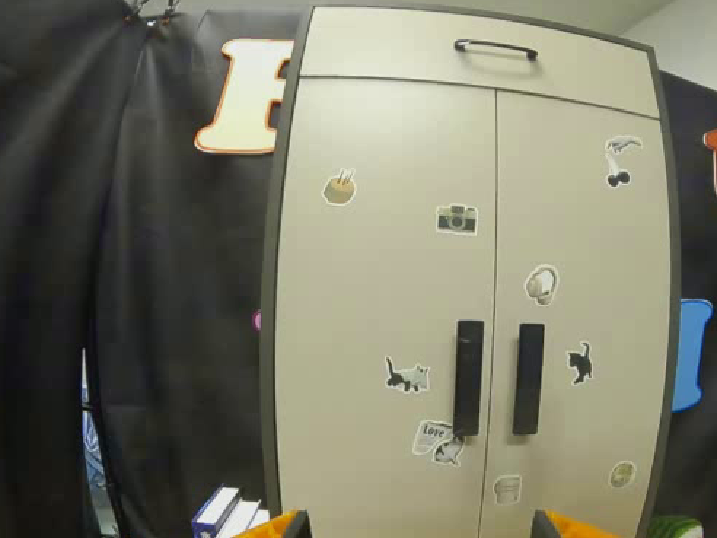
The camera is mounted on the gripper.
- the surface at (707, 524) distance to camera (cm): 82.9
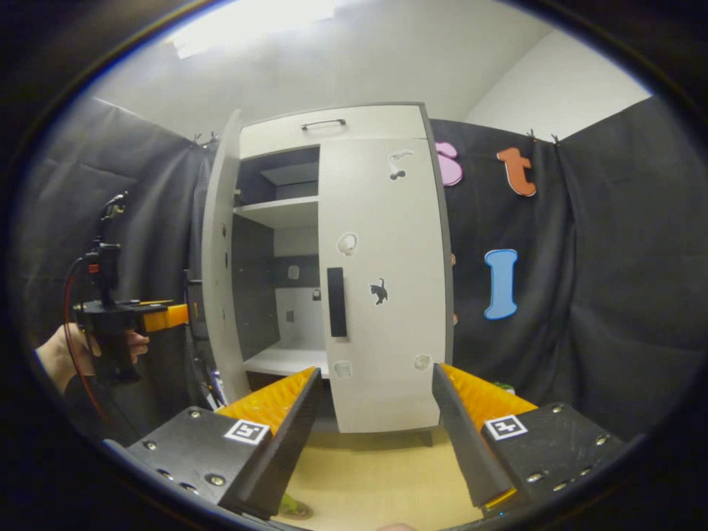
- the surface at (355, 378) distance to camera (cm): 45.1
